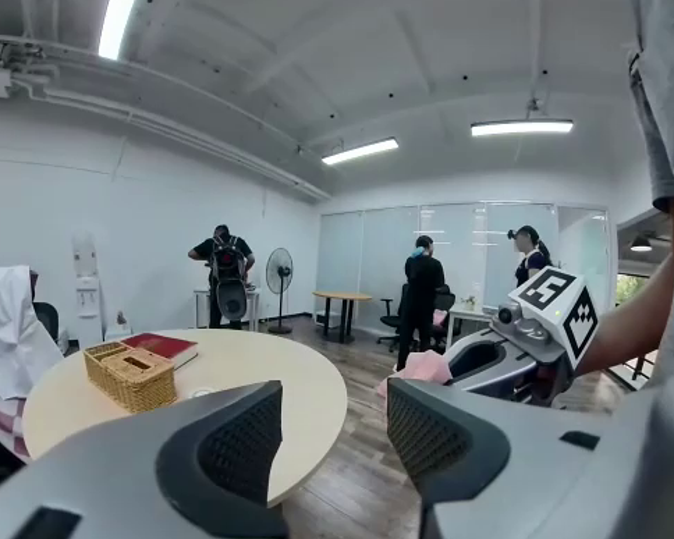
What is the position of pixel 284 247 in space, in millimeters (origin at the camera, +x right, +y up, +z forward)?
(-1066, 460, 4206)

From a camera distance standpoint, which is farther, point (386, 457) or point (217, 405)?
point (386, 457)

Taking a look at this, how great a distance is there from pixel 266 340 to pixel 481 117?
163.68 inches

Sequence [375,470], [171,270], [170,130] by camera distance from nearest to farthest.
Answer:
[375,470] → [170,130] → [171,270]

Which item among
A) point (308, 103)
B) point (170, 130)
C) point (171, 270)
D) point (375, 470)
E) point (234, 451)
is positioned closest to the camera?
point (234, 451)

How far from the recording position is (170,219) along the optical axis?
2491 mm

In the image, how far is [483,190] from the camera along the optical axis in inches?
119.74

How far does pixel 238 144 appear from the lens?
9.501 ft

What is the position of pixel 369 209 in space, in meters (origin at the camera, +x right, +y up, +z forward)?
(0.665, 1.219, 4.171)

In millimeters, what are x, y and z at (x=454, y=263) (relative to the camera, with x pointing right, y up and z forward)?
(1952, 104, 3241)

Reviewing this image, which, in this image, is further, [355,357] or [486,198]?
[486,198]

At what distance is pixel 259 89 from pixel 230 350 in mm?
3742

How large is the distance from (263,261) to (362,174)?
2.743 m

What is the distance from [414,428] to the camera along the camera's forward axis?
0.220 feet

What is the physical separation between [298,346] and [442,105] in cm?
374.2

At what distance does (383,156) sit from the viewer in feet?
13.369

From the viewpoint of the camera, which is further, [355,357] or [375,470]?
[355,357]

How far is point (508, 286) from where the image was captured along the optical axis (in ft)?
9.006

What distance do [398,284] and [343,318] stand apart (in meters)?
1.250

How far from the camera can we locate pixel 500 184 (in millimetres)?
2890

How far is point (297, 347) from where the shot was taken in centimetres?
93.0

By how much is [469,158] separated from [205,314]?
491.8 cm

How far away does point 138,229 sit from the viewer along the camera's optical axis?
213.3cm
